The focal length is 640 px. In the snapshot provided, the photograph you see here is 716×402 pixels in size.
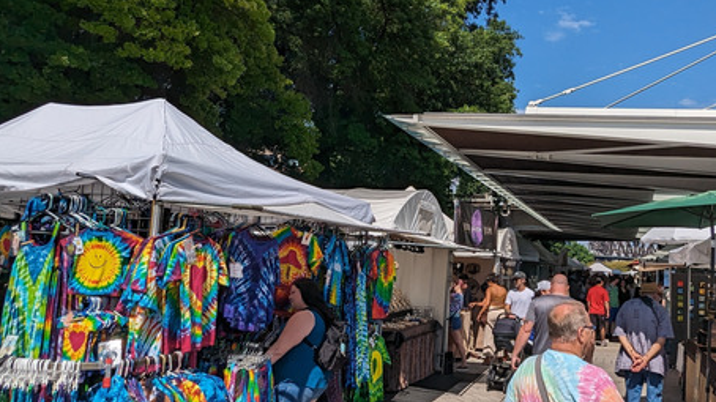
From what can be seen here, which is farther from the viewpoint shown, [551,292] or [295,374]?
[551,292]

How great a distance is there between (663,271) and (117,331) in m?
19.4

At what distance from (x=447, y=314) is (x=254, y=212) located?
491 cm

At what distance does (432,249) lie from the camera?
995 centimetres

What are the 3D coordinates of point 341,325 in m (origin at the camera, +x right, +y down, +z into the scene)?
(-0.11, 0.98, 5.13)

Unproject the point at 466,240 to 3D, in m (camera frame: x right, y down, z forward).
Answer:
(1.74, 0.63, 10.06)

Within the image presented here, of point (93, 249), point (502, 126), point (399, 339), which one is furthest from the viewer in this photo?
point (502, 126)

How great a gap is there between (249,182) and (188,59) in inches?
248

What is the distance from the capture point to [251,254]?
4851 millimetres

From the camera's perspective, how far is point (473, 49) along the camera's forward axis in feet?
57.7

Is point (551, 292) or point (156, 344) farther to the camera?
point (551, 292)

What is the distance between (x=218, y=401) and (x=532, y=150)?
919cm

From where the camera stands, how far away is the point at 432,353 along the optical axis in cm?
1004

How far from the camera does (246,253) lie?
482cm

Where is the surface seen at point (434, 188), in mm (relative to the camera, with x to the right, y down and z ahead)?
(2141, -349, 17489)

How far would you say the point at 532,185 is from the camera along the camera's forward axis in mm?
17013

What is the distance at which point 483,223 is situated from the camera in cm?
1170

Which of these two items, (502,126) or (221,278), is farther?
(502,126)

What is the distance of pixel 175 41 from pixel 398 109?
736 cm

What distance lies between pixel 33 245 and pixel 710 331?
679cm

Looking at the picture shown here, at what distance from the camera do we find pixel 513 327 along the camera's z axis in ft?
30.4

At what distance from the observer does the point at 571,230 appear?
104 ft

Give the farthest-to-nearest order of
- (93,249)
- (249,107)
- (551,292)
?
1. (249,107)
2. (551,292)
3. (93,249)
